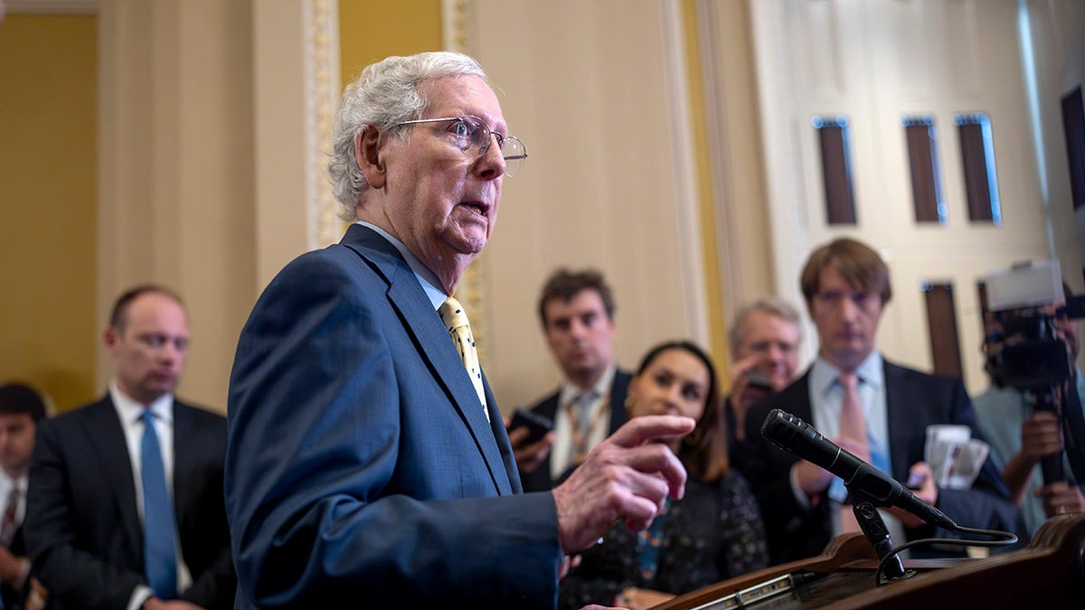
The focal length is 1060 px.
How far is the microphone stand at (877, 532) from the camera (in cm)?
153.3
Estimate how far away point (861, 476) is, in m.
1.554
